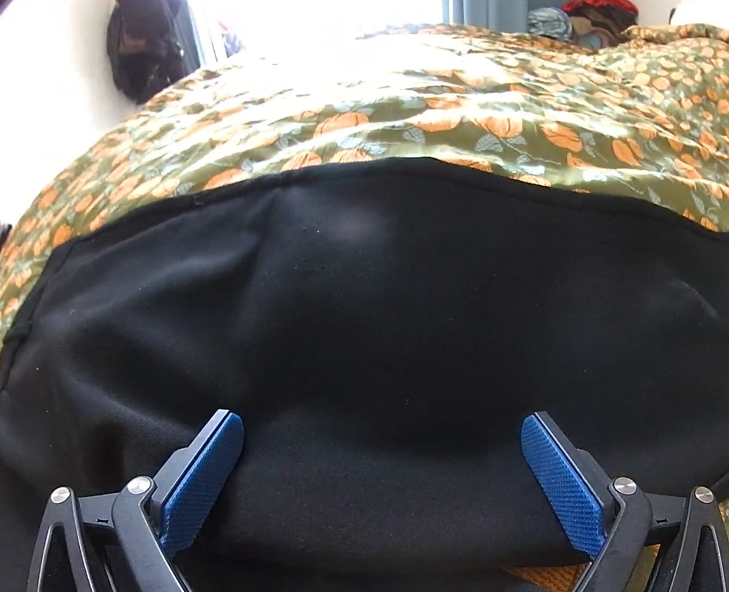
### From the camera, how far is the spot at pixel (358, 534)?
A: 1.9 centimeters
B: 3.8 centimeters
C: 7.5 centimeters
C

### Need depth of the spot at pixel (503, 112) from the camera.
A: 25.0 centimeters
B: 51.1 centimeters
A

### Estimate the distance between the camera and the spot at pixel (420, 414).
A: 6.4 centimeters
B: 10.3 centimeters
B

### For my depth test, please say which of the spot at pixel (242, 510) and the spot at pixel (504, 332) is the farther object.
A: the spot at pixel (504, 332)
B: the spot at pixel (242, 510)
A

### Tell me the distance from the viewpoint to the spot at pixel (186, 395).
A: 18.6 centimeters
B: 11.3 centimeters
B

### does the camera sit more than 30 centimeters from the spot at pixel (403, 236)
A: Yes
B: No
B

